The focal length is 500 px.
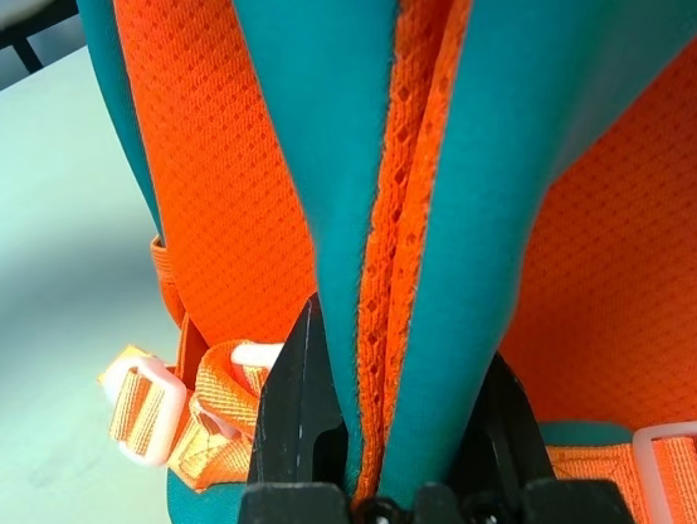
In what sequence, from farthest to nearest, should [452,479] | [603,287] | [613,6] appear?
[603,287]
[452,479]
[613,6]

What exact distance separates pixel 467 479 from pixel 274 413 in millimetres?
32

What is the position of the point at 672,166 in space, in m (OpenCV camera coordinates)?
(0.063, -0.018, 0.096)

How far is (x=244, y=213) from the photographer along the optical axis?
131 millimetres

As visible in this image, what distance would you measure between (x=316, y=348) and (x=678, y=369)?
85 millimetres

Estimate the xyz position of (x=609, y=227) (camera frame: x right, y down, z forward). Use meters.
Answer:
(0.054, -0.007, 0.103)

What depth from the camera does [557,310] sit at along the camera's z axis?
11.3 centimetres

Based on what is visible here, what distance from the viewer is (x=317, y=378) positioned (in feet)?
0.270

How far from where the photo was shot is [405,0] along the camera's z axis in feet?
0.185

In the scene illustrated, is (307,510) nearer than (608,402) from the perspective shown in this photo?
Yes

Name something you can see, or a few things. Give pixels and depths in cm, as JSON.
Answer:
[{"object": "shoulder straps", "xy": [459, 222], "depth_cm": 5.9}]

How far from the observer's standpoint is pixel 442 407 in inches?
2.74

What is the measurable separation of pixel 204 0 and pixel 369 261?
7.7 cm

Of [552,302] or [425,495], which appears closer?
[425,495]

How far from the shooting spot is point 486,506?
0.064 meters

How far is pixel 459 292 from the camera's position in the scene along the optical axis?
0.063 meters

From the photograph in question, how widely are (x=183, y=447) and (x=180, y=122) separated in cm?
9.2

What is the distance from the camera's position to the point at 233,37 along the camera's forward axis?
0.360ft
